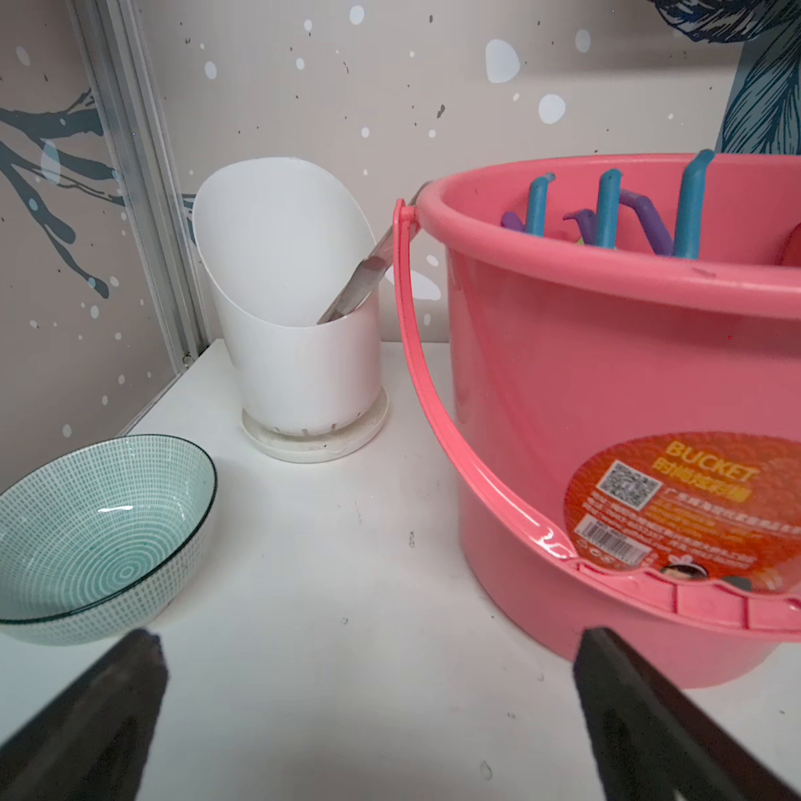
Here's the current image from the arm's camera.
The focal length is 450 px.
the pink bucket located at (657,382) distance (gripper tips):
3.6 inches
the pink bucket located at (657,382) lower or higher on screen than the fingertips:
higher
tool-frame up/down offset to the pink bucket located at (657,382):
up by 1.5 inches
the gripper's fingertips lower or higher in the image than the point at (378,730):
higher
